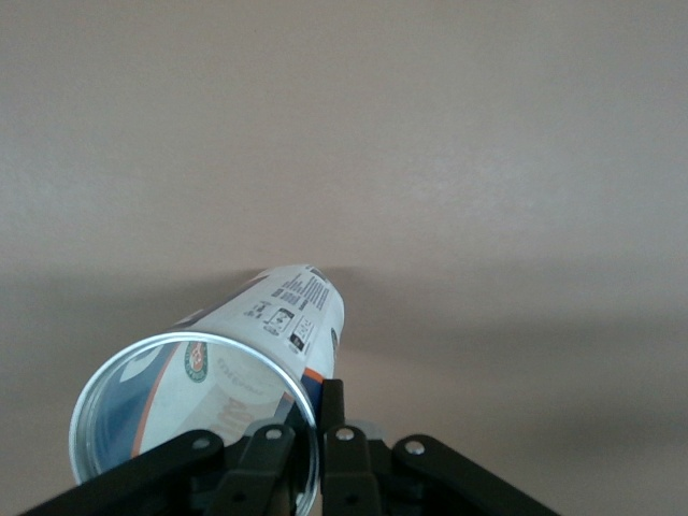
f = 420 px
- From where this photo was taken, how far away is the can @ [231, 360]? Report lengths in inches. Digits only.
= 8.4
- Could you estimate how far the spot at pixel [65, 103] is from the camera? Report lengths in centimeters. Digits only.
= 33.4
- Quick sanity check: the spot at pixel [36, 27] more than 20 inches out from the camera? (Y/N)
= N
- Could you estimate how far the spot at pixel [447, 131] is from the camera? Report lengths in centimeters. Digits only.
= 37.8
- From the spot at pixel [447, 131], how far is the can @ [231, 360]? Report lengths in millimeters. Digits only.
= 281
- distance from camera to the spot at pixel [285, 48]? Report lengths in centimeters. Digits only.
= 35.4
